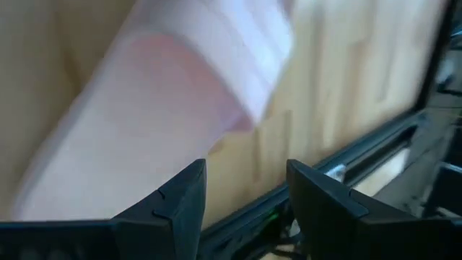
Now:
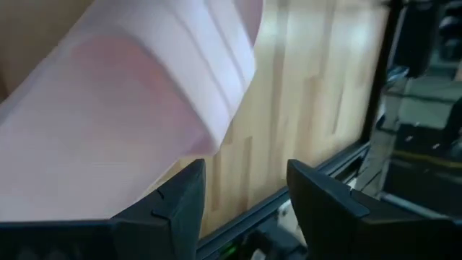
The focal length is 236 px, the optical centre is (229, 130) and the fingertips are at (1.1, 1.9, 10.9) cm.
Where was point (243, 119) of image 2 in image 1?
[282, 93]
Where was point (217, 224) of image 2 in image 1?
[259, 193]
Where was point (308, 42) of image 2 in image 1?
[352, 3]
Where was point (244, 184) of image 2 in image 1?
[284, 157]
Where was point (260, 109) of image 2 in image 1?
[300, 82]
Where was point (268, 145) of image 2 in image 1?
[309, 118]
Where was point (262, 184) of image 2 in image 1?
[302, 156]
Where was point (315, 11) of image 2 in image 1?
out of view
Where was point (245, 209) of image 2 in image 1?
[285, 179]
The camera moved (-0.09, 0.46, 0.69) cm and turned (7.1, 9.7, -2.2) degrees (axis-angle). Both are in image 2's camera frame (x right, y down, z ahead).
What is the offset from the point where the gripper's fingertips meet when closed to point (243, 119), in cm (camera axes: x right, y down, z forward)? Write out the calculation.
Match in image 1: (282, 93)
Lens distortion: small
Without the rotation = (282, 93) rotated by (-7.1, -9.7, 2.2) degrees = (242, 124)
Shift in y = 124 - 119 = 5 px, too small to triangulate
Depth ≈ 22.7 cm
Right of the camera = (x - centre x) * depth / focal length = (243 - 229) * 22.7 / 236 = 1.3 cm
Down from the camera = (y - centre y) * depth / focal length = (119 - 130) * 22.7 / 236 = -1.1 cm
From the fingertips = (right, down, depth) - fingertips = (1.3, -1.1, 22.7) - (1.1, 1.9, 10.9) = (0.2, -3.0, 11.8) cm
Between the fingers? no
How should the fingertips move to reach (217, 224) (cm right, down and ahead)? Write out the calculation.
Match in image 1: (259, 193)
Lens distortion: small
Without the rotation = (259, 193) rotated by (-7.1, -9.7, 2.2) degrees = (216, 225)
Shift in x = 216 - 217 = -1 px, too small to triangulate
Depth ≈ 24.6 cm
Right of the camera = (x - centre x) * depth / focal length = (217 - 229) * 24.6 / 236 = -1.3 cm
Down from the camera = (y - centre y) * depth / focal length = (224 - 130) * 24.6 / 236 = 9.8 cm
From the fingertips = (right, down, depth) - fingertips = (-1.3, 9.8, 24.6) - (1.1, 1.9, 10.9) = (-2.4, 7.9, 13.7) cm
Between the fingers? no
